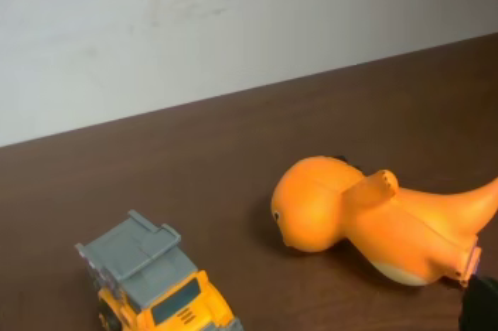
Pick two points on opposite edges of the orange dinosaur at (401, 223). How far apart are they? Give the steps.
Physical span ≈ 13.0 cm
Edge pixels: (272, 210), (477, 232)
Apparent span = sqrt((477 - 272)^2 + (232 - 210)^2) = 206 px
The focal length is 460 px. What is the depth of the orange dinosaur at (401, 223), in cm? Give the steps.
Depth = focal length * physical span / apparent span = 460 * 13.0 / 206 = 29.0 cm
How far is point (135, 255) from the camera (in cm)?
27.1
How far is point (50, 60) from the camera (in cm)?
59.1
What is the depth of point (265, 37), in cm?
62.3
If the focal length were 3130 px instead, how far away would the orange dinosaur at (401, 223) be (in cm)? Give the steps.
Depth = focal length * physical span / apparent span = 3130 * 13.0 / 206 = 197.5 cm
